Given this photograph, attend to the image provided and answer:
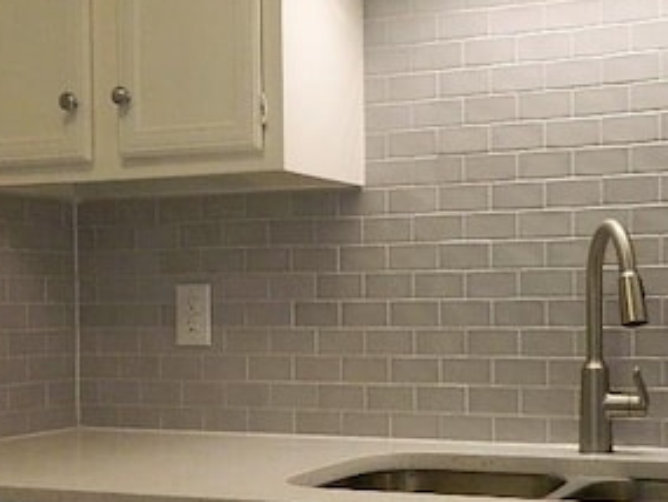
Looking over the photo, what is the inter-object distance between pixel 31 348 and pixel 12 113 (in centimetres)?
53

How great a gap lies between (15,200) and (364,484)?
3.33 feet

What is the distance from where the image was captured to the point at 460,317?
2.12m

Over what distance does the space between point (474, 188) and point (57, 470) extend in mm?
931

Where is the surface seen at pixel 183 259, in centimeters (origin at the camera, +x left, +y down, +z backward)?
(32, 2, -242)

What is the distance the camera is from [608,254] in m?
1.98

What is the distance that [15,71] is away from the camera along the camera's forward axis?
2.24 metres

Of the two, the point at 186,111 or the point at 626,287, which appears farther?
the point at 186,111

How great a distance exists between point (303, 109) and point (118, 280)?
72 centimetres

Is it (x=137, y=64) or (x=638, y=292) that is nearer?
(x=638, y=292)

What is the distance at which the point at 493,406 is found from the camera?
2075mm

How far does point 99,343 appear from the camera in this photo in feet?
8.29

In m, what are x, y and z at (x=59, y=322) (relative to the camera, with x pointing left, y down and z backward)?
(0.61, 0.17, -2.52)

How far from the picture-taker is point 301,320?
228cm

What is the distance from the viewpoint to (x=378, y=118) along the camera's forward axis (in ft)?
7.27

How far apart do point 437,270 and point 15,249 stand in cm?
93

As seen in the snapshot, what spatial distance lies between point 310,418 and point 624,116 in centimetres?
90

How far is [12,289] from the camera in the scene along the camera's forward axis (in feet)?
7.91

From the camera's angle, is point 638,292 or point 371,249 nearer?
point 638,292

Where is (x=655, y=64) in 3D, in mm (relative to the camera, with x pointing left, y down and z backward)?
(-600, -351, -1954)

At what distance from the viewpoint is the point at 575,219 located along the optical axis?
2.01 meters
